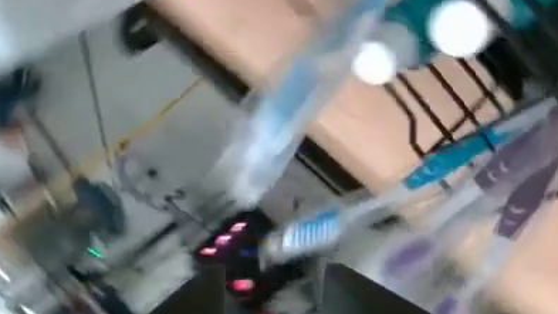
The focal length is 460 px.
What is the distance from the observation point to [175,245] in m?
3.34

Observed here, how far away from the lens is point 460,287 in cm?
17.1

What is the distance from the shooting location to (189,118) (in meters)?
2.54

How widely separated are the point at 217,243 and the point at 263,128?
2.42 meters

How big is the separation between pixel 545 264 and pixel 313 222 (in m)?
0.25

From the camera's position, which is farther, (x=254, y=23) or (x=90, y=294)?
(x=90, y=294)

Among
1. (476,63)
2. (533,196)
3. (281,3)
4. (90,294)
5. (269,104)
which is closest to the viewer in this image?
(269,104)

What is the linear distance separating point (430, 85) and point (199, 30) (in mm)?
260

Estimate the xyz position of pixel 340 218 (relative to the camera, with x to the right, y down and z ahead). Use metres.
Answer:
(0.026, 0.027, 0.203)

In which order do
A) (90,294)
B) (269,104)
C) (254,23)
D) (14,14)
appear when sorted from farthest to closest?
1. (90,294)
2. (254,23)
3. (14,14)
4. (269,104)

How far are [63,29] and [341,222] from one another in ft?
0.74

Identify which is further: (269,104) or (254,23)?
(254,23)

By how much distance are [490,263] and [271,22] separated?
11.61 inches

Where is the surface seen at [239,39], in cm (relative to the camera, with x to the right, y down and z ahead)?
(-4.0, -11.3, 45.5)

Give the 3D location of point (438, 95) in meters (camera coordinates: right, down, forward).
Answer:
(0.109, -0.042, 0.339)

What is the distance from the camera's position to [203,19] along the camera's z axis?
47.7 centimetres

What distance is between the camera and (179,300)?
80mm

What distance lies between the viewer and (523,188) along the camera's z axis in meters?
0.20

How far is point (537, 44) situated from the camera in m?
0.20

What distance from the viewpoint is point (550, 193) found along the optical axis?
19.3cm

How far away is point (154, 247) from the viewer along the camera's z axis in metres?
3.28

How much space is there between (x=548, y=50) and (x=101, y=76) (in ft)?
10.60

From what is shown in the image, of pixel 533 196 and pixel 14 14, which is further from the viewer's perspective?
pixel 14 14
